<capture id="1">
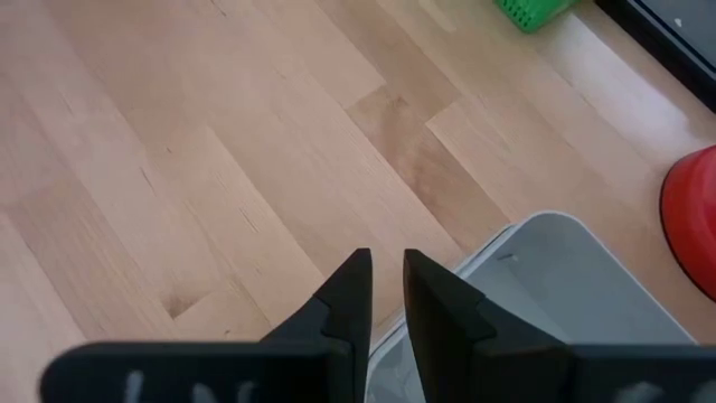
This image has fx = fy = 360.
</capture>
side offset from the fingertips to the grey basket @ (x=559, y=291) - Right by 11.7 cm.
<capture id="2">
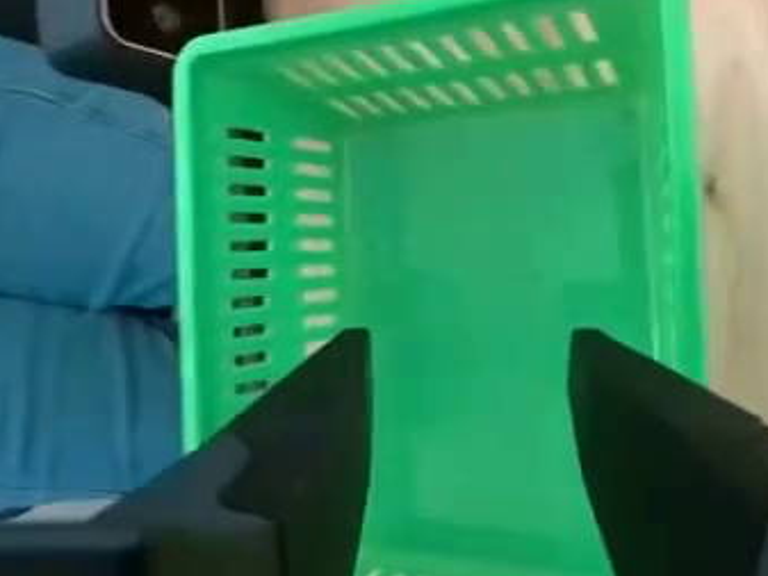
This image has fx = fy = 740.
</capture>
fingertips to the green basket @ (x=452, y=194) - 10.3 cm.
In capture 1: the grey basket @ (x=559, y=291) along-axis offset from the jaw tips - 9.9 cm.
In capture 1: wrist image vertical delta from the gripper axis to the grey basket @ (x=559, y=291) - Down by 7.8 cm.
